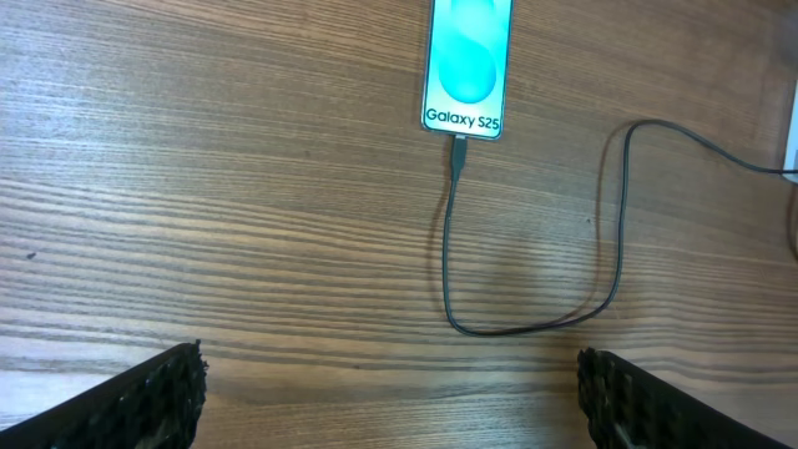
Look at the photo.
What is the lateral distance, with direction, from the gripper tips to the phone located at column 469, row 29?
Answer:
Right by 0.056m
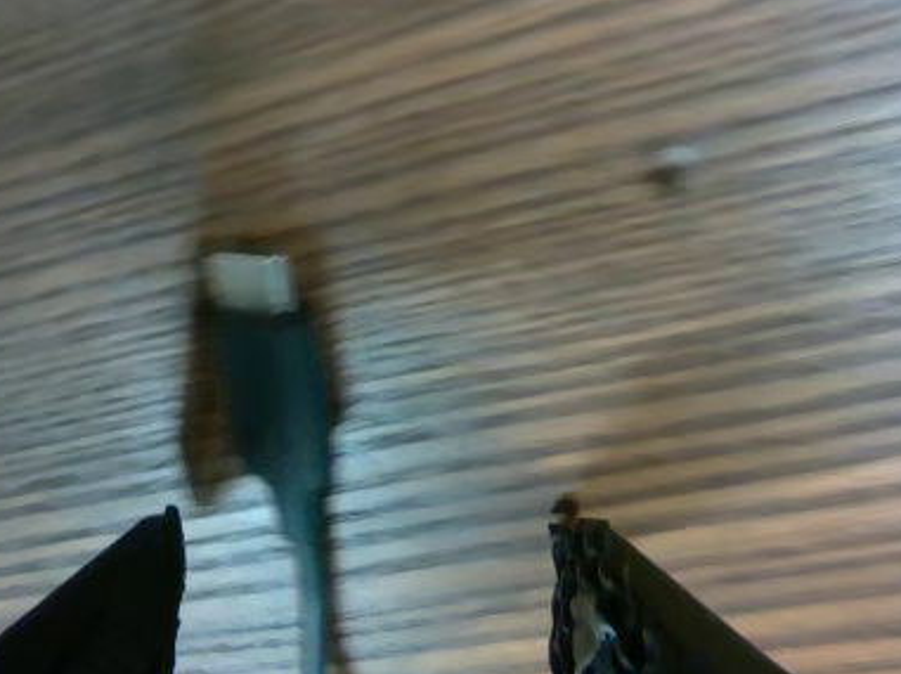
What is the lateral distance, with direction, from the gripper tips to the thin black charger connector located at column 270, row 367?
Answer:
Left by 0.012m
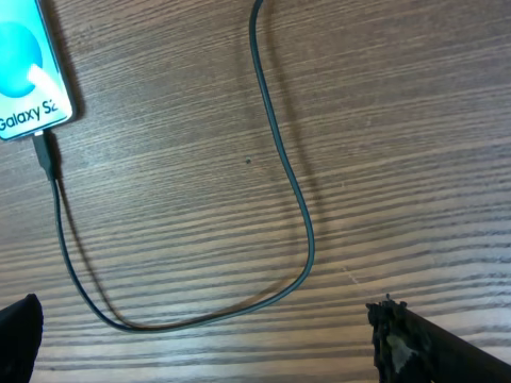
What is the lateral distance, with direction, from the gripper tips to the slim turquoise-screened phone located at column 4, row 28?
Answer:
Left by 0.143m
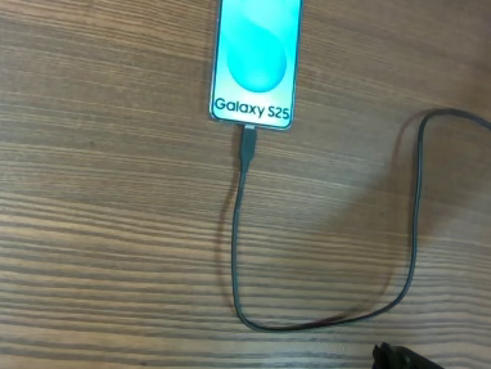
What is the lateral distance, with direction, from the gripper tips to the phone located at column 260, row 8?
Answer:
Right by 0.056m
